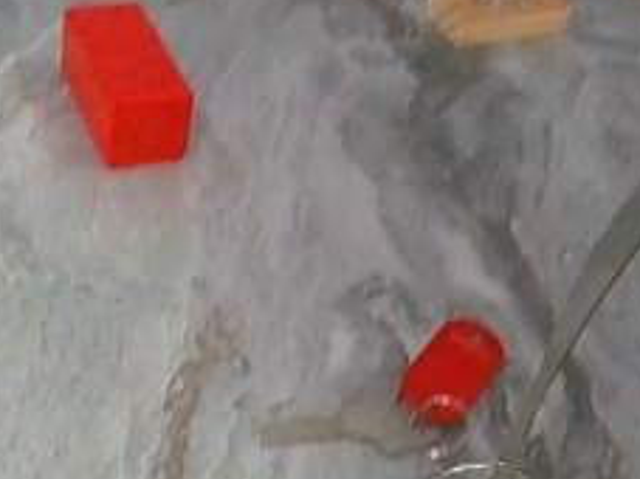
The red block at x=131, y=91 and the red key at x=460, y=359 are 14.1 cm apart.
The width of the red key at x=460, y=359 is 2.2 cm.
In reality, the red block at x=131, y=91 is 3.7 cm wide.
